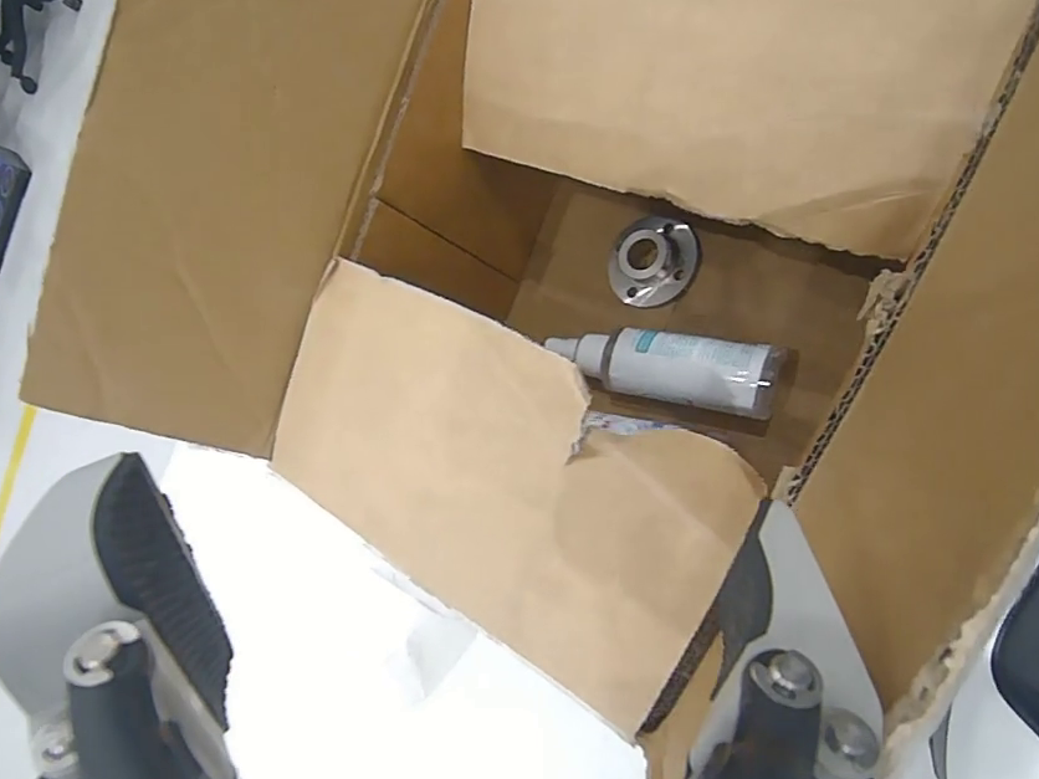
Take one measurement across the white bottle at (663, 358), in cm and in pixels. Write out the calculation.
Real span ~ 3.7 cm
Opposite edges: (658, 399), (667, 332)
Apparent span = sqrt((667 - 658)**2 + (399 - 332)**2) = 68 px
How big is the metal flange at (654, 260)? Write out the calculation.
Real span ~ 5.1 cm
Opposite edges: (654, 216), (654, 307)
Apparent span = 307 - 216 = 91 px
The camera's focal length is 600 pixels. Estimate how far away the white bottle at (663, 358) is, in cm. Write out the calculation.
Depth = focal length * real span / apparent span = 600 * 3.7 / 68 = 32.6 cm
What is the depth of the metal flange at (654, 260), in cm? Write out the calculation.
Depth = focal length * real span / apparent span = 600 * 5.1 / 91 = 33.6 cm
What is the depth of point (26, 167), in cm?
224.6
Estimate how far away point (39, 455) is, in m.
2.140
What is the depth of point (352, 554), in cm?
50.8
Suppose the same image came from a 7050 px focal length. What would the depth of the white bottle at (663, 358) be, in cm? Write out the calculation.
Depth = focal length * real span / apparent span = 7050 * 3.7 / 68 = 383.6 cm
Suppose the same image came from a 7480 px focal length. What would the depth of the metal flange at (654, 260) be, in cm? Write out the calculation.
Depth = focal length * real span / apparent span = 7480 * 5.1 / 91 = 419.2 cm
